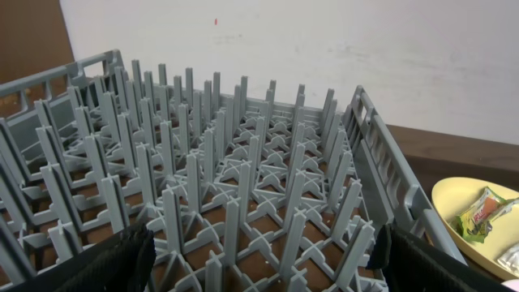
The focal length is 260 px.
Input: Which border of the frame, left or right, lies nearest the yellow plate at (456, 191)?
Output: Right
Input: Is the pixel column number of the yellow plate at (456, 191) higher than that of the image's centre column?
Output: Yes
